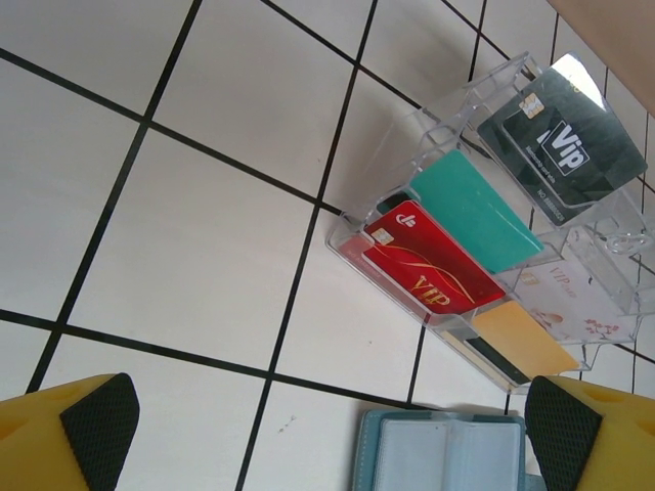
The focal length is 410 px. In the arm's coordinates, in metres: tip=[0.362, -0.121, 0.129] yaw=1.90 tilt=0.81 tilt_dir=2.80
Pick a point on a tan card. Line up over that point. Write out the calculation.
Tan card: pixel (524, 341)
Where the gripper would land: (194, 349)
Error right in the picture ≈ 0.202 m
Error up in the picture ≈ -0.003 m
Picture right, in the arm's axes = (cos(yaw), sin(yaw)) = (cos(1.90), sin(1.90)) = (-0.323, 0.946)
Picture up, in the arm's axes = (-sin(yaw), cos(yaw)) = (-0.946, -0.323)
Move = error right × picture right + error up × picture up = 0.202 × (-0.323, 0.946) + (-0.003) × (-0.946, -0.323) = (-0.062, 0.192) m
New position = tip + move = (0.362, -0.121) + (-0.062, 0.192) = (0.300, 0.071) m
Distance to move = √((-0.062)² + 0.192²) = 0.202 m
Lined up to begin with (within 0.02 m)? 0.202 ≥ 0.02, so no
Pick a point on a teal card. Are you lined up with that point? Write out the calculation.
Teal card: pixel (478, 210)
Where the gripper would land: (194, 349)
Error right in the picture ≈ 0.129 m
Error up in the picture ≈ 0.071 m
Picture right, in the arm's axes = (cos(yaw), sin(yaw)) = (cos(1.90), sin(1.90)) = (-0.323, 0.946)
Picture up, in the arm's axes = (-sin(yaw), cos(yaw)) = (-0.946, -0.323)
Move = error right × picture right + error up × picture up = 0.129 × (-0.323, 0.946) + 0.071 × (-0.946, -0.323) = (-0.109, 0.099) m
New position = tip + move = (0.362, -0.121) + (-0.109, 0.099) = (0.253, -0.022) m
Distance to move = √((-0.109)² + 0.099²) = 0.147 m
Lined up (within 0.02 m)? 0.147 ≥ 0.02, so no
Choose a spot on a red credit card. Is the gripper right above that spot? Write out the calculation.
Red credit card: pixel (430, 262)
Where the gripper would land: (194, 349)
Error right in the picture ≈ 0.121 m
Error up in the picture ≈ 0.044 m
Picture right, in the arm's axes = (cos(yaw), sin(yaw)) = (cos(1.90), sin(1.90)) = (-0.323, 0.946)
Picture up, in the arm's axes = (-sin(yaw), cos(yaw)) = (-0.946, -0.323)
Move = error right × picture right + error up × picture up = 0.121 × (-0.323, 0.946) + 0.044 × (-0.946, -0.323) = (-0.081, 0.100) m
New position = tip + move = (0.362, -0.121) + (-0.081, 0.100) = (0.281, -0.021) m
Distance to move = √((-0.081)² + 0.100²) = 0.129 m
Lined up (within 0.02 m)? 0.129 ≥ 0.02, so no
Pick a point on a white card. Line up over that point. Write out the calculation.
White card: pixel (570, 299)
Where the gripper would land: (194, 349)
Error right in the picture ≈ 0.208 m
Error up in the picture ≈ 0.024 m
Picture right, in the arm's axes = (cos(yaw), sin(yaw)) = (cos(1.90), sin(1.90)) = (-0.323, 0.946)
Picture up, in the arm's axes = (-sin(yaw), cos(yaw)) = (-0.946, -0.323)
Move = error right × picture right + error up × picture up = 0.208 × (-0.323, 0.946) + 0.024 × (-0.946, -0.323) = (-0.090, 0.189) m
New position = tip + move = (0.362, -0.121) + (-0.090, 0.189) = (0.272, 0.068) m
Distance to move = √((-0.090)² + 0.189²) = 0.209 m
Lined up to begin with (within 0.02 m)? 0.209 ≥ 0.02, so no
